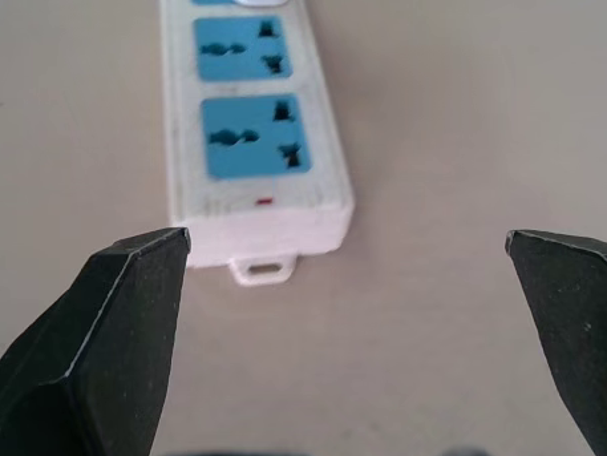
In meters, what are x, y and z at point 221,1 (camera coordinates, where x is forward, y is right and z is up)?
(0.197, -0.032, 0.087)

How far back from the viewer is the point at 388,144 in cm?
21.8

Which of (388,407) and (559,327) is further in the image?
(388,407)

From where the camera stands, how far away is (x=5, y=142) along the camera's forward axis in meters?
0.192

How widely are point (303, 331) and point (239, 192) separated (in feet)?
0.171

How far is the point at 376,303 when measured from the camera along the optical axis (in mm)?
183

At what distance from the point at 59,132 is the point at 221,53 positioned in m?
0.069

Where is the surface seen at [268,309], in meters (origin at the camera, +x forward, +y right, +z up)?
(0.178, -0.012, -0.027)

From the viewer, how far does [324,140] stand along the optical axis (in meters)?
0.171

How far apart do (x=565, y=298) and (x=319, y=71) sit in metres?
0.128

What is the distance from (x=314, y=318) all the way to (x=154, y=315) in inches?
3.91

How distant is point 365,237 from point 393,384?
0.054 m

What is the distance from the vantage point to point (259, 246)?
0.171 m

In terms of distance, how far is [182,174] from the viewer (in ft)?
0.519

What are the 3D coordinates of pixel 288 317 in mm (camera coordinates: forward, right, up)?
(178, -5, -29)

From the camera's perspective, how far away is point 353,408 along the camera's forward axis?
0.541 ft

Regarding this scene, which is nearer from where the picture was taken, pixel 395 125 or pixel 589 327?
pixel 589 327

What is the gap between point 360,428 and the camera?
162mm

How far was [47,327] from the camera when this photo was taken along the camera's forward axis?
0.212 feet

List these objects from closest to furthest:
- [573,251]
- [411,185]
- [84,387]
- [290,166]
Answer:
[84,387] < [573,251] < [290,166] < [411,185]

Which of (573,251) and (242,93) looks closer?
(573,251)

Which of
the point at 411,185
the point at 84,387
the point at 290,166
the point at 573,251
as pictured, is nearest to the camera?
the point at 84,387

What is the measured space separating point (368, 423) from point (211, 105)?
112mm
